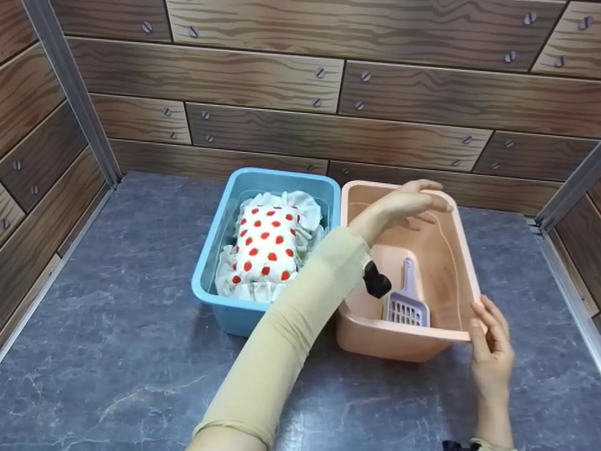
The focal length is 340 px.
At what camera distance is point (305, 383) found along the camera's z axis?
0.611 metres

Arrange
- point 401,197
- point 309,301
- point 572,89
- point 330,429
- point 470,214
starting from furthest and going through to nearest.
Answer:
point 470,214 > point 572,89 > point 330,429 > point 401,197 > point 309,301

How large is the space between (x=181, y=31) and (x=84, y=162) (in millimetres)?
422

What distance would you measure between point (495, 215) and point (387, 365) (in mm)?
536

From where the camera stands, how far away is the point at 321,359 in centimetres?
64.1

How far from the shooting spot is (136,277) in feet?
2.384

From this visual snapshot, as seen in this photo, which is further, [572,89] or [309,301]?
[572,89]

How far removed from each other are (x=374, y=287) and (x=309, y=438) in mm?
291

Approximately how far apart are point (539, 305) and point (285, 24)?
0.780m

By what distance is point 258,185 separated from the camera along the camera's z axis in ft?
2.459

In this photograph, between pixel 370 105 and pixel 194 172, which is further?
pixel 194 172

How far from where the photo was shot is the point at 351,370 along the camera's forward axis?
0.634 meters

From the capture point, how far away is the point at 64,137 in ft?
2.492

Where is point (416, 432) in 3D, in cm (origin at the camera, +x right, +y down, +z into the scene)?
(19.2, 34.4, 58.0)

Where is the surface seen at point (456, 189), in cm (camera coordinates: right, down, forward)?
(40.6, -9.5, 90.3)

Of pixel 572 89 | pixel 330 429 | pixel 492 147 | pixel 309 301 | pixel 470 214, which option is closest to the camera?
pixel 309 301

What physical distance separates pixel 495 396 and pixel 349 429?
23.3cm

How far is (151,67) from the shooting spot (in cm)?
72.2

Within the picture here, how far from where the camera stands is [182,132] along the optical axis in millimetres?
835

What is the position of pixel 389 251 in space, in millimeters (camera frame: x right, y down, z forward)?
(207, 59, 801)

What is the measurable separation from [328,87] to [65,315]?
2.345ft

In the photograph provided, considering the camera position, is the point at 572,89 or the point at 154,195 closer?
the point at 572,89

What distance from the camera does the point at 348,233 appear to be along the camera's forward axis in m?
0.451
